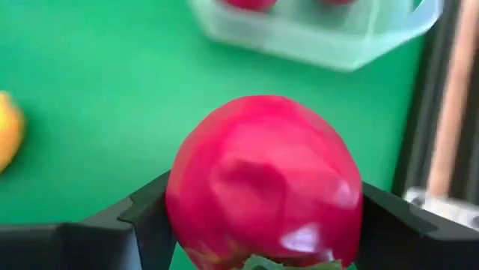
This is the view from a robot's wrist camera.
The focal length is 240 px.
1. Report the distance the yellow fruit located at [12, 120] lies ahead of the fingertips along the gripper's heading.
Counting only the direction the gripper points, the yellow fruit located at [12, 120] is ahead of the jaw tips by 11.5 cm.
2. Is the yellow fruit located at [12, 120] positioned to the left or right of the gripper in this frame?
The lateral correction needed for the yellow fruit located at [12, 120] is to the left.
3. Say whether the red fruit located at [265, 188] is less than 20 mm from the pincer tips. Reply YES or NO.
NO
